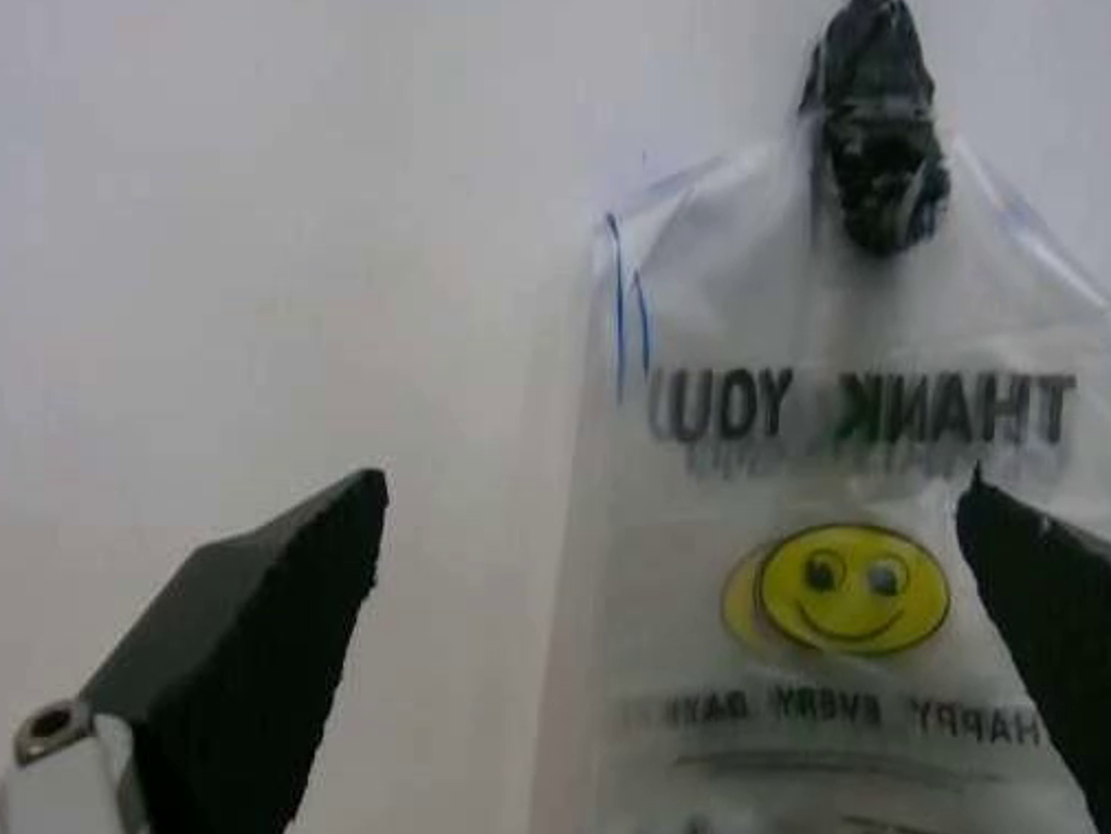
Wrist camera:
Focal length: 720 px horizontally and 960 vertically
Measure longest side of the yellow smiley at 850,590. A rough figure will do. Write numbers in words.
One hundred thirty-three millimetres.
